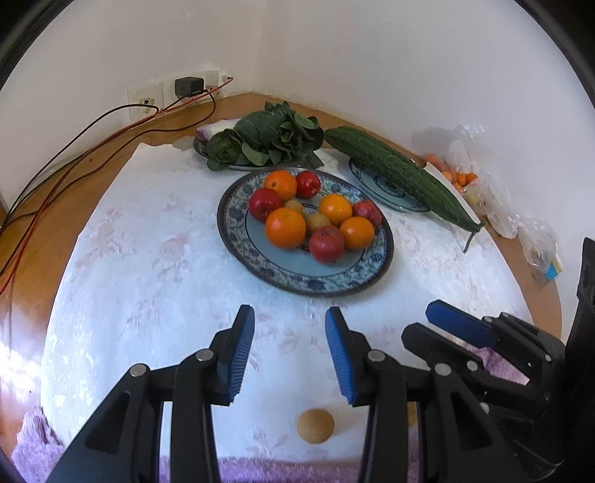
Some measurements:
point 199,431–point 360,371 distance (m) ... 0.06
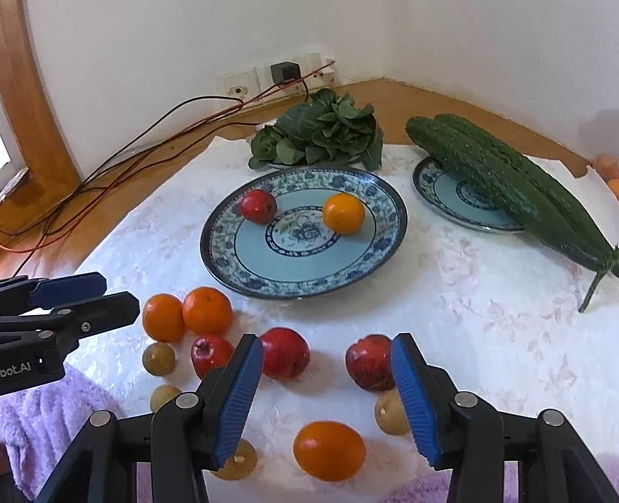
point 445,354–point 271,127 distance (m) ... 0.30
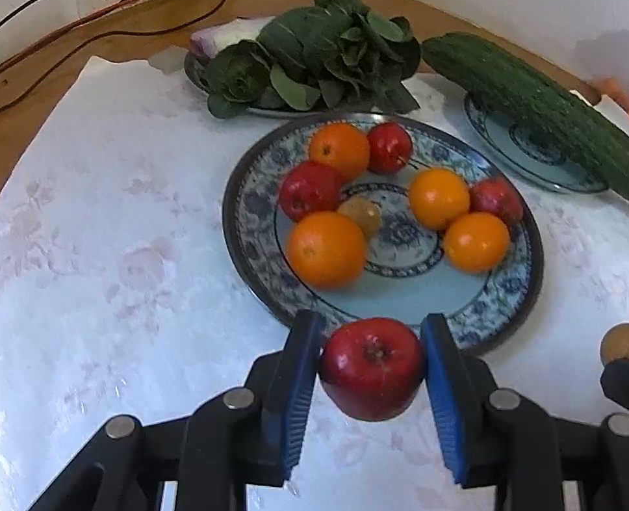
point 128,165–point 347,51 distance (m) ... 0.17
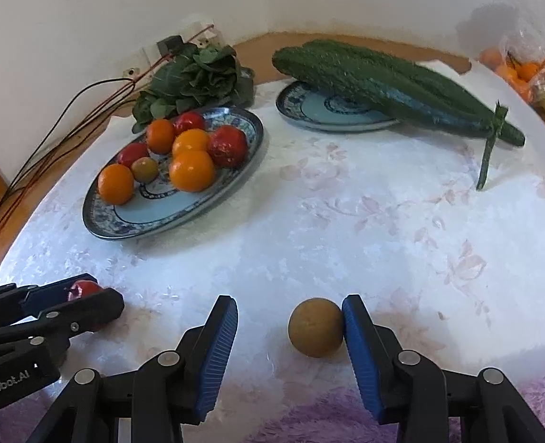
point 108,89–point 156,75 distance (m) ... 0.33
